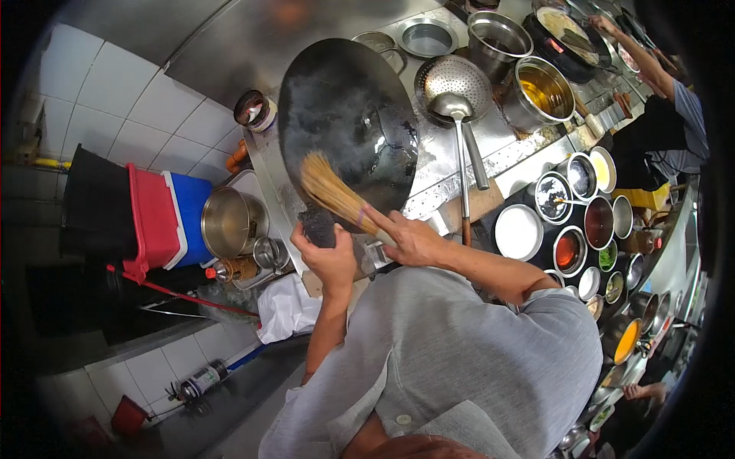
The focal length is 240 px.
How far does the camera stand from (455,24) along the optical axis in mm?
706

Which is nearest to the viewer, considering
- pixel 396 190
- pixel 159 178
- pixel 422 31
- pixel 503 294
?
pixel 503 294

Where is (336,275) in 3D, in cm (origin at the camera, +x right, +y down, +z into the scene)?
(-3.6, 9.5, 38.4)

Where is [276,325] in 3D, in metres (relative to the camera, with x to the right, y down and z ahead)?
(-0.416, 0.553, 1.065)

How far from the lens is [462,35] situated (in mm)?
683

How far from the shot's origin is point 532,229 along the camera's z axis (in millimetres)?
565

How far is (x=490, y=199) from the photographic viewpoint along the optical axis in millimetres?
650

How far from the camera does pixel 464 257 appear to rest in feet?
1.256

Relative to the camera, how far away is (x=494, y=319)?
216 millimetres

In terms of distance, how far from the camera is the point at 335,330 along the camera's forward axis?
0.400 m

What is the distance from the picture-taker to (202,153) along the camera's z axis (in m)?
1.071

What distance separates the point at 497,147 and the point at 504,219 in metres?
0.268

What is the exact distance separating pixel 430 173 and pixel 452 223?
0.584 feet

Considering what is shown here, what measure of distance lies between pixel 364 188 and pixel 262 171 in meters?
0.447

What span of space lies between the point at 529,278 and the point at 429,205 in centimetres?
43.1

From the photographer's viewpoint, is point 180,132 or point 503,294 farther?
point 180,132

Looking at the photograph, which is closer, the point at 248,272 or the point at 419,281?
the point at 419,281

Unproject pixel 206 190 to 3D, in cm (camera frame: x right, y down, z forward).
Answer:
(-79.6, -14.3, 105.2)

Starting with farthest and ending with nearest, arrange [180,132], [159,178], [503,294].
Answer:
1. [180,132]
2. [159,178]
3. [503,294]

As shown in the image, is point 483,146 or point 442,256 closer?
point 442,256

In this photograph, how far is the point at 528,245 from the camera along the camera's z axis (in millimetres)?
568

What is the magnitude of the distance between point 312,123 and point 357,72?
18.1 centimetres

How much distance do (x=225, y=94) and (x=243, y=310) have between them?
1310 millimetres
